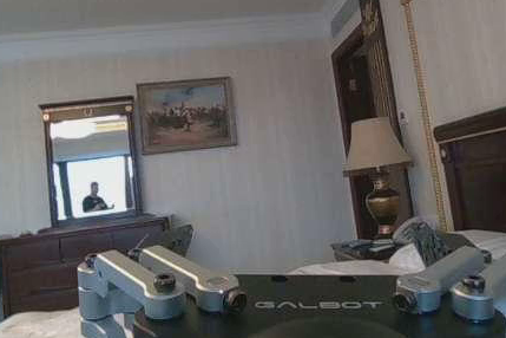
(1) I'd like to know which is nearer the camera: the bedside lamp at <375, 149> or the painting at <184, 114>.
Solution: The bedside lamp.
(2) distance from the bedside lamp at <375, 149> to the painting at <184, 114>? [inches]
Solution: 73.5 in.
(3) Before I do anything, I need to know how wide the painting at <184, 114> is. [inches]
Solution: 30.3 in.
